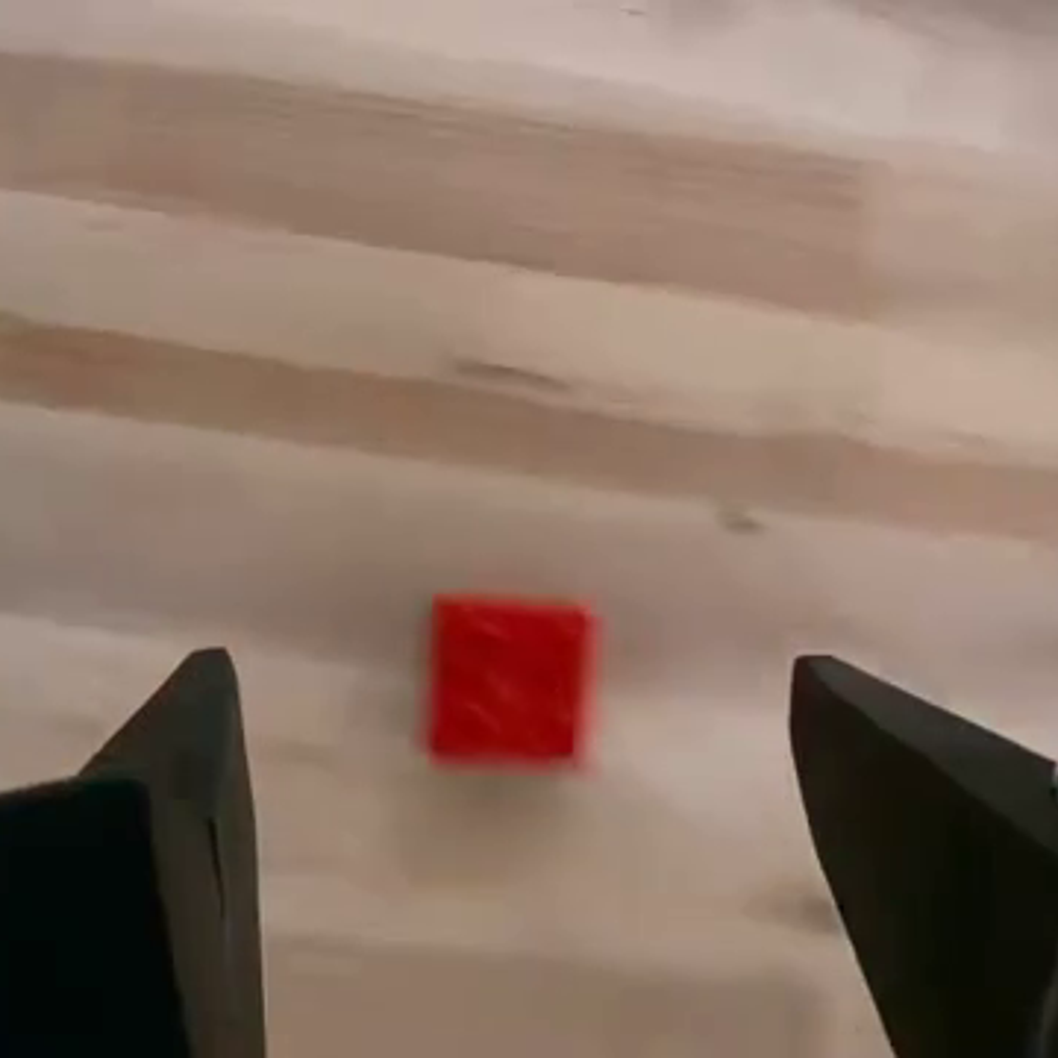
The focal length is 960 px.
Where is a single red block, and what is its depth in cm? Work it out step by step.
Pixel: (509, 680)
Edge pixels: (505, 769), (514, 599)
Span in pixels = sqrt((514 - 505)^2 + (769 - 599)^2) = 170 px
True span ≈ 3.3 cm
Distance = focal length * true span / span in pixels = 960 * 3.3 / 170 = 18.6 cm
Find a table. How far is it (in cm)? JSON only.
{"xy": [174, 354], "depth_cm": 20.3}
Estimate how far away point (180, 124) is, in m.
0.205
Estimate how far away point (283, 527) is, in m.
0.204
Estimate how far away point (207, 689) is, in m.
0.091
